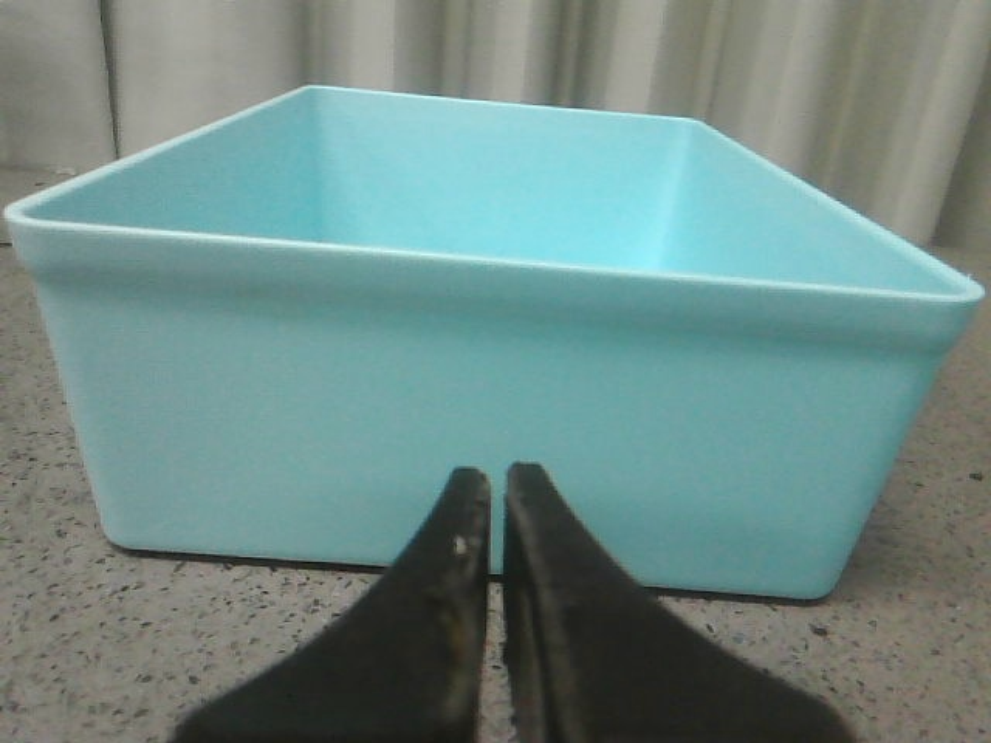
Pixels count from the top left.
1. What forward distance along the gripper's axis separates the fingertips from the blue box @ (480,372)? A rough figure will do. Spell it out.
Eight centimetres.
